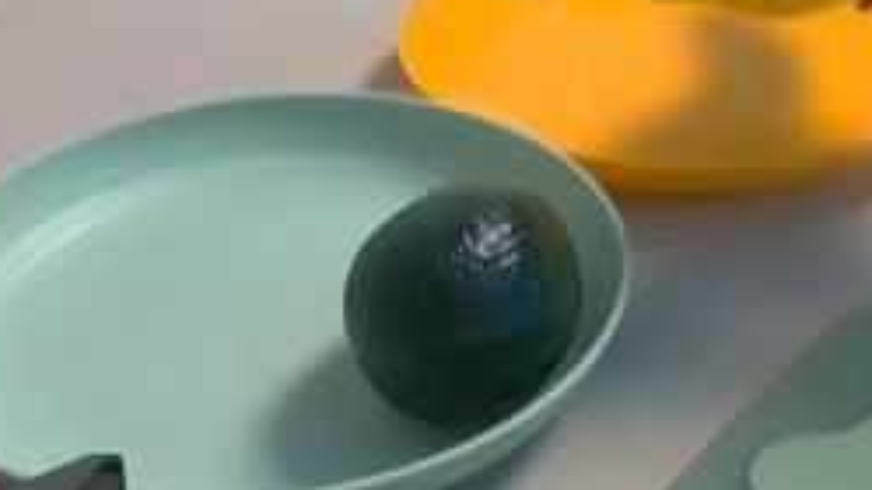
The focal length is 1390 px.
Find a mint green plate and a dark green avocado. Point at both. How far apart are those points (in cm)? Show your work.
Mint green plate: pixel (131, 299), depth ≈ 40.3 cm
Dark green avocado: pixel (464, 309), depth ≈ 32.8 cm
Offset in the image plane ≈ 9.4 cm
Depth offset = 40.3 − 32.8 = 7.5 cm
Straight-line distance = √(offset in the image plane² + depth offset²) = √(9.4² + 7.5²) = 12.0 cm
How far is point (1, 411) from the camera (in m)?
0.36
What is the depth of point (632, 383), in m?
0.37
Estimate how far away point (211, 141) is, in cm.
44.6
